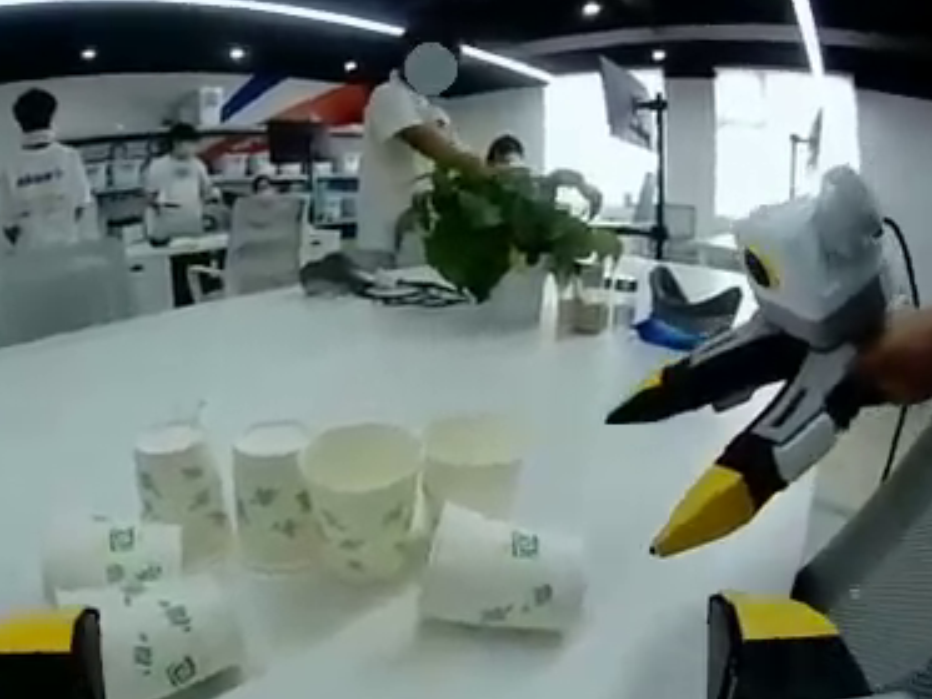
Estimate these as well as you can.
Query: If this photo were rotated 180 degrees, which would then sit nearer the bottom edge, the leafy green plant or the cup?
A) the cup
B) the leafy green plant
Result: B) the leafy green plant
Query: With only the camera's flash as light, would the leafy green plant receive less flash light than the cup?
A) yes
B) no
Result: A) yes
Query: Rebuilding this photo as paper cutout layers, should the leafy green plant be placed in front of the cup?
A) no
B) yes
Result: A) no
